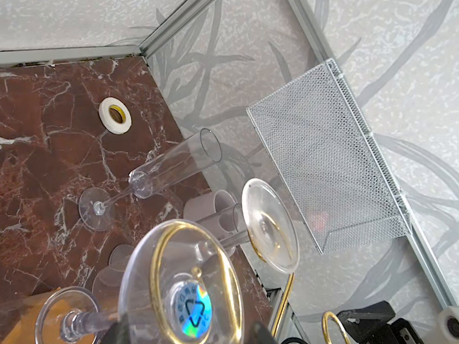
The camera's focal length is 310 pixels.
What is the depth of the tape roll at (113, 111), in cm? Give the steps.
Real size: about 7.2 cm
Edges: (105, 99), (124, 132)
Apparent size = sqrt((124 - 105)^2 + (132 - 99)^2) = 38 px
Distance = focal length * real size / apparent size = 310 * 7.2 / 38 = 58.7 cm
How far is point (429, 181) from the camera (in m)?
0.650
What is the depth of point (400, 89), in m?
0.629
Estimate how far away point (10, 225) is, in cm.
41.9
